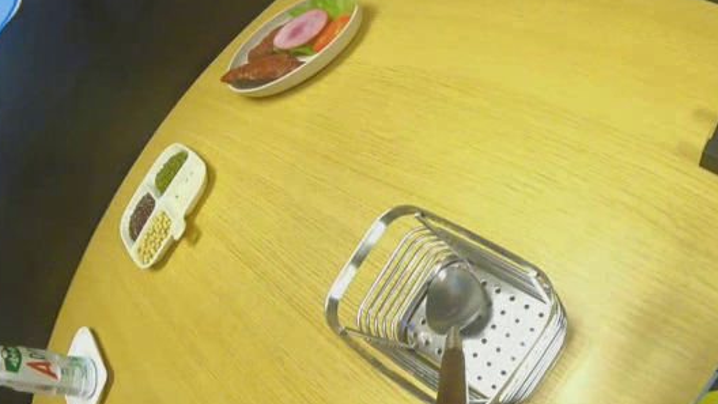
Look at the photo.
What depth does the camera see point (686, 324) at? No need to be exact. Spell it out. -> Eighteen centimetres
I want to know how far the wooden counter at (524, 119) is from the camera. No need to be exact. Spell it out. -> Thirty-one centimetres
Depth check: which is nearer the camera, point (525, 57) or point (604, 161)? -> Point (604, 161)
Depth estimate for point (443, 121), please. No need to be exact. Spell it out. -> Thirty-five centimetres
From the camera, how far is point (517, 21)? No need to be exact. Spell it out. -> Thirty-eight centimetres
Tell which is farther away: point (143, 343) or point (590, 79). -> Point (143, 343)
